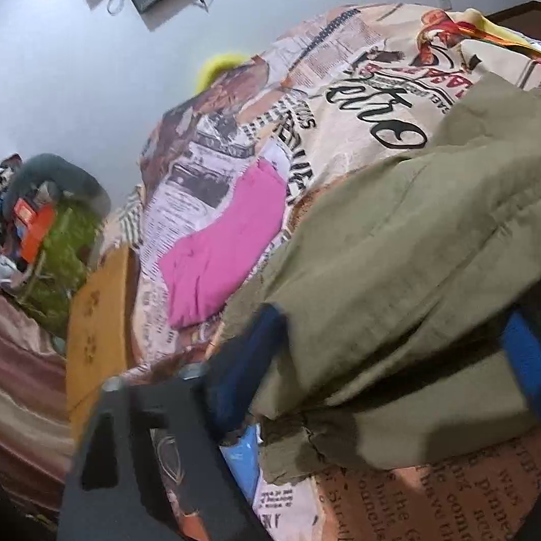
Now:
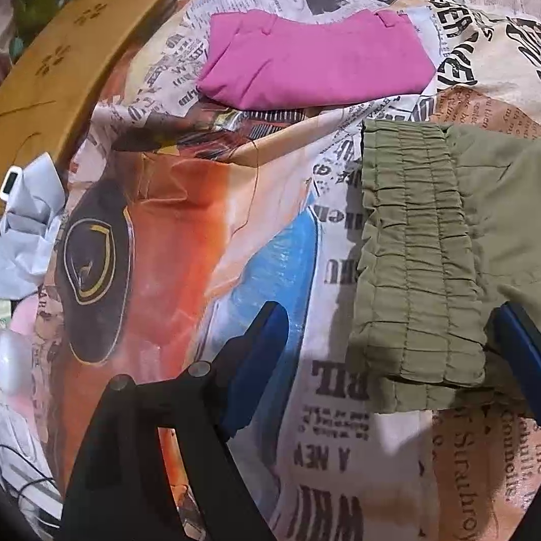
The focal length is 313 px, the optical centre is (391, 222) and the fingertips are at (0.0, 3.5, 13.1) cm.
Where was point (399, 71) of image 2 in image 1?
[267, 219]
